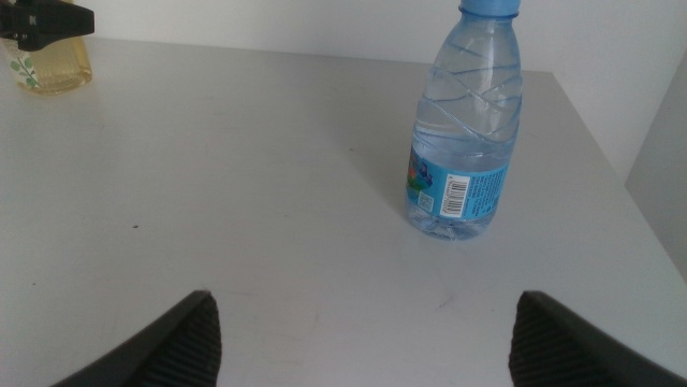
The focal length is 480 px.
fingertip move to the bottle at pixel (468, 105) (L/R, U/D, F/B) (cm)	right: 6, up: 2, forward: 18
